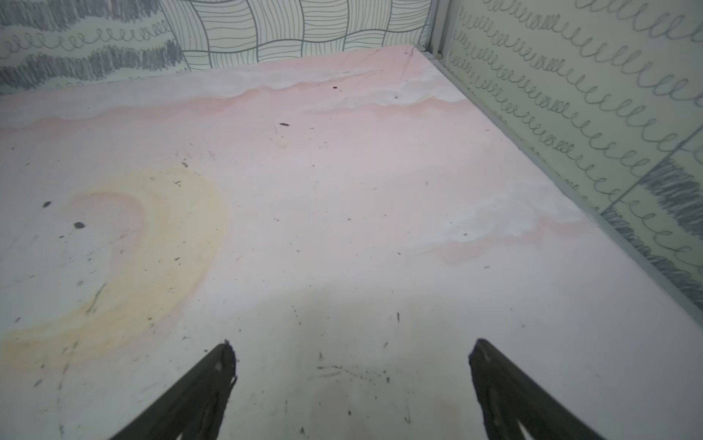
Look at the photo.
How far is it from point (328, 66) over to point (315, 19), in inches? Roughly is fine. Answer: ~3 in
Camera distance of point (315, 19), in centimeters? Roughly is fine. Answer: ~36 cm
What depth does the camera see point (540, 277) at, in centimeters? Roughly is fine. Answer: ~16 cm
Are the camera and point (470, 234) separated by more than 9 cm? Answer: yes
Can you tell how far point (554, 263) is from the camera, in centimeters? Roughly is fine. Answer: ~17 cm
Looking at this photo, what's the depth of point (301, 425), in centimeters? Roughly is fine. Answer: ~12 cm
